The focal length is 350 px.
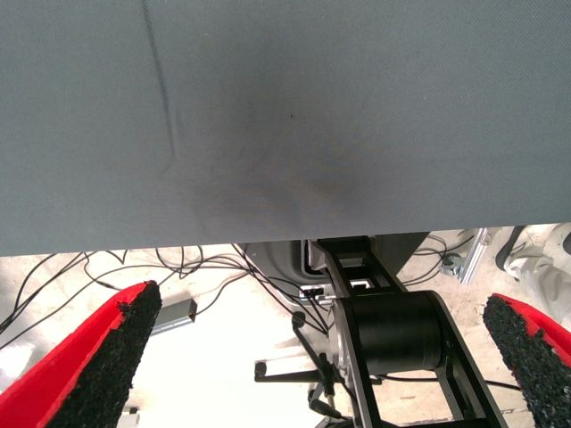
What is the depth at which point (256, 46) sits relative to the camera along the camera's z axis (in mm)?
176

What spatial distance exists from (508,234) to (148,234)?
1.38 m

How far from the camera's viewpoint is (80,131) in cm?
18.9

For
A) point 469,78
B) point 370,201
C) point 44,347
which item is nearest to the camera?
point 469,78

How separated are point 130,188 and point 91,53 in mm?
75

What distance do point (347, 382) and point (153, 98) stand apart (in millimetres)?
449

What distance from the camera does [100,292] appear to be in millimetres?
1204

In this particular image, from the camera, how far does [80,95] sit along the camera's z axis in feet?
0.59

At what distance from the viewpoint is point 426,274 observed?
1.36 meters

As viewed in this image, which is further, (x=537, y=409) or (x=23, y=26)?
(x=23, y=26)

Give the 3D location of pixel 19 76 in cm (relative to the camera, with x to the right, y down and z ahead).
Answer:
(-13.7, -7.1, 17.2)

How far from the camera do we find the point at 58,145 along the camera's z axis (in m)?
0.19

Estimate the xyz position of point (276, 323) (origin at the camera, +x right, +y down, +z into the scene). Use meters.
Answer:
(-0.065, 0.446, 1.463)

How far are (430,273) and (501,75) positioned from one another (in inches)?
50.15

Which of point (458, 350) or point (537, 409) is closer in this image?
point (537, 409)

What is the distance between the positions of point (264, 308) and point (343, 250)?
27.23 inches

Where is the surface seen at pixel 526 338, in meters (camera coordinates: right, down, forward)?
(0.055, 0.028, 0.080)

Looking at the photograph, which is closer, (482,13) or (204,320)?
(482,13)

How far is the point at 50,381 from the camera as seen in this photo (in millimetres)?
63

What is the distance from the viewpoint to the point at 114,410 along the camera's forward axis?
0.237ft

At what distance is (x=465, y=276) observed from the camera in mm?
1260

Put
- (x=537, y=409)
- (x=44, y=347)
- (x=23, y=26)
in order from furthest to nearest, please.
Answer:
(x=44, y=347), (x=23, y=26), (x=537, y=409)

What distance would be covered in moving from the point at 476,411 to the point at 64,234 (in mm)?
490
